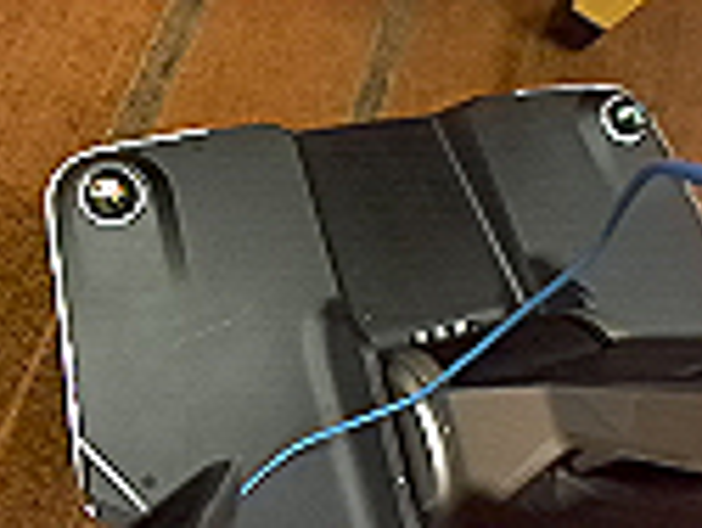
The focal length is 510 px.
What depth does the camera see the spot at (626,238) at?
553 mm
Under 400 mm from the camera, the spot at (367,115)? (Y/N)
N
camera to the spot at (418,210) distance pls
528 mm
